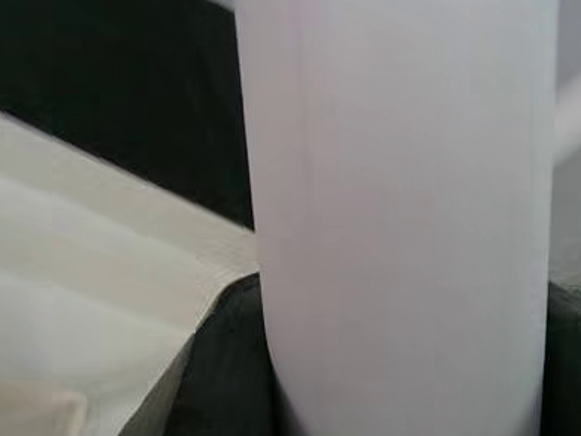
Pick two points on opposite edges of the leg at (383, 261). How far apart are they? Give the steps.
Physical span ≈ 3.2 cm
Endpoints: (260, 261), (547, 261)
Span in the image = 547 − 260 = 287 px
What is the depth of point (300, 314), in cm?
6.5
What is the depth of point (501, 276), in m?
0.062
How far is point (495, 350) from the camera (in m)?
0.063
